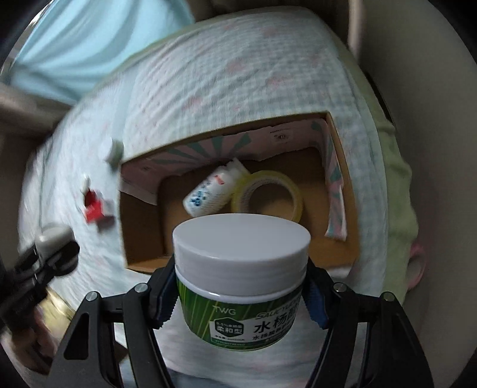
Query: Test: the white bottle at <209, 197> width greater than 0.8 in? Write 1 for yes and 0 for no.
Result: 1
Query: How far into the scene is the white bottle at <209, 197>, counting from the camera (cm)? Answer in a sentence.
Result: Seen from the camera, the white bottle at <209, 197> lies at a depth of 25.7 cm.
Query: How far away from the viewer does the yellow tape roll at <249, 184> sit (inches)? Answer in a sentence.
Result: The yellow tape roll at <249, 184> appears at a camera distance of 9.9 in.
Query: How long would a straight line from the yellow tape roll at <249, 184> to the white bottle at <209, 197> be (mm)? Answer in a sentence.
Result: The distance from the yellow tape roll at <249, 184> to the white bottle at <209, 197> is 59 mm.
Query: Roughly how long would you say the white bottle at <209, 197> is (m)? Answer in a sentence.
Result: The longest side of the white bottle at <209, 197> is approximately 0.105 m.
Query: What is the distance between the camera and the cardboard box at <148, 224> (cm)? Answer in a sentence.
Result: From the viewpoint of this photo, the cardboard box at <148, 224> is 29.4 cm away.
